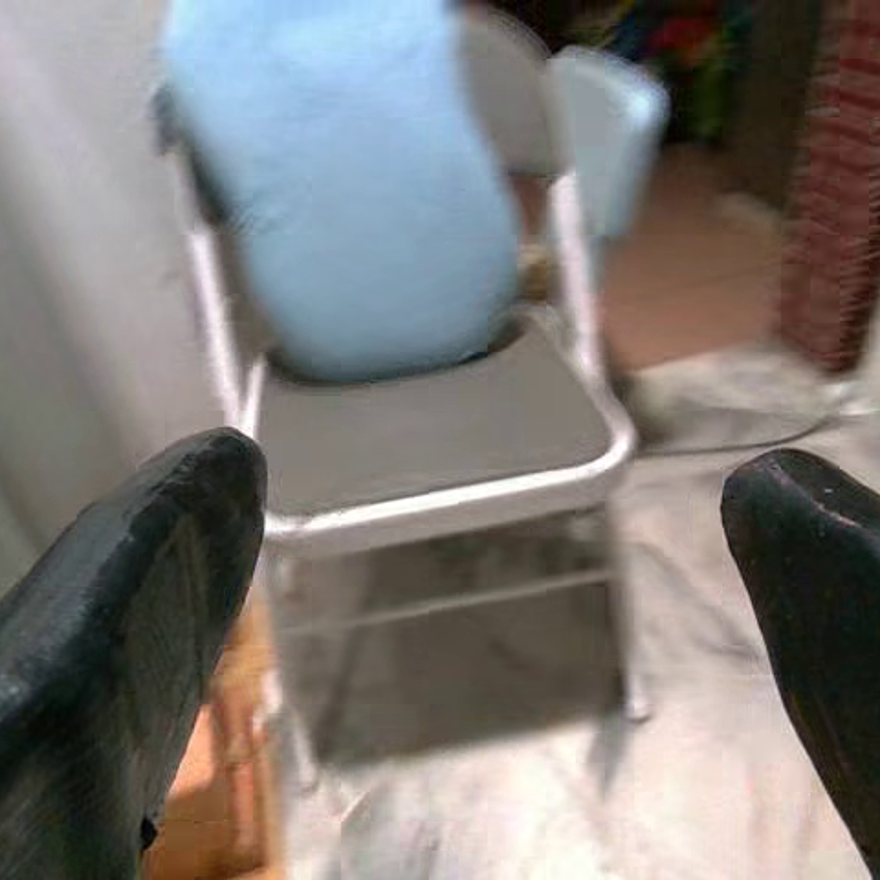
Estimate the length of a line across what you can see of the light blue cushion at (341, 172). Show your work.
Real span ≈ 28.0 cm
Edge pixels: (231, 207), (479, 130)
Span in the image = √((479 − 231)² + (207 − 130)²) = 260 px
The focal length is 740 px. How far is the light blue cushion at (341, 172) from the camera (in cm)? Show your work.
Depth = focal length × real span / span in the image = 740 × 28.0 / 260 = 79.7 cm
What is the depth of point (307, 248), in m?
0.794
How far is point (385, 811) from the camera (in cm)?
86.7
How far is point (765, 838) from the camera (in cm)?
79.8
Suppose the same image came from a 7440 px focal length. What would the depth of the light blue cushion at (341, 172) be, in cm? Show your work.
Depth = focal length × real span / span in the image = 7440 × 28.0 / 260 = 801.2 cm
